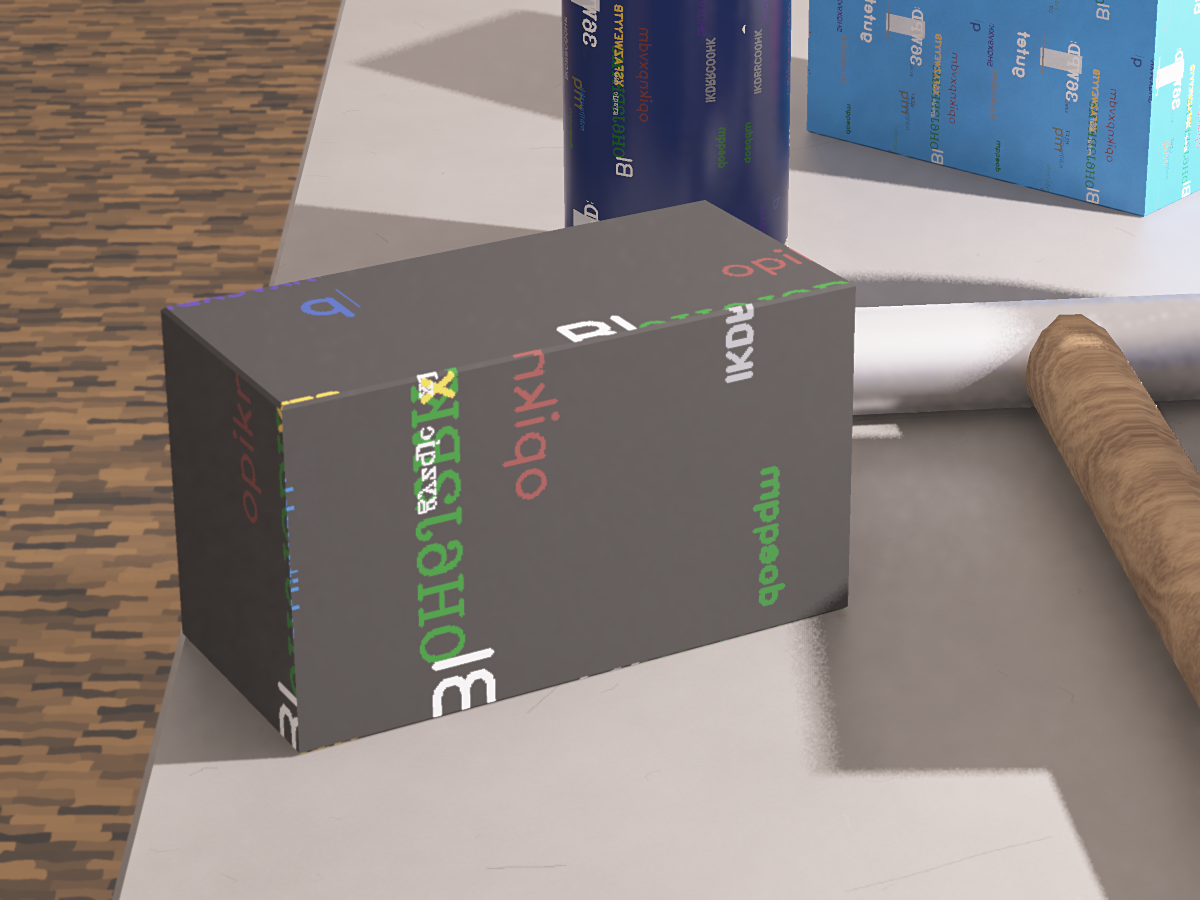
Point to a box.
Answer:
(508, 466)

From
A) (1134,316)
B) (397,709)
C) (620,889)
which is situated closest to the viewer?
(620,889)

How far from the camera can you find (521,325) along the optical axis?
2.176 feet

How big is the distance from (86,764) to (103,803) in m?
0.050

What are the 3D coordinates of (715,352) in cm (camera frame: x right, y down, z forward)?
(2.4, -2.0, 67.2)

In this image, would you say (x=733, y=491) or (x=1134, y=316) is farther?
(x=1134, y=316)

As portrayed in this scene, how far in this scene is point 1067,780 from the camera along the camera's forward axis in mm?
645

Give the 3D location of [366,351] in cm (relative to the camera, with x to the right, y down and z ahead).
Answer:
(-4.6, -2.0, 65.1)

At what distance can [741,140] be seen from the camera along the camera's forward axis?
85.2cm

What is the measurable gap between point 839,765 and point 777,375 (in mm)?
85

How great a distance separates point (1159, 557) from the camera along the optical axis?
68.9cm

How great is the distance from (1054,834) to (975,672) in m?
0.067

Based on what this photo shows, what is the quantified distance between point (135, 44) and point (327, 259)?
251.5 centimetres

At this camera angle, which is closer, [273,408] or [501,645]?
[273,408]

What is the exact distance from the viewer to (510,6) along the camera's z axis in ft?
3.757

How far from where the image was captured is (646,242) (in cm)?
70.7

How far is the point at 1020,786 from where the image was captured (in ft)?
2.111

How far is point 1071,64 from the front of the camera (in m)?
0.941
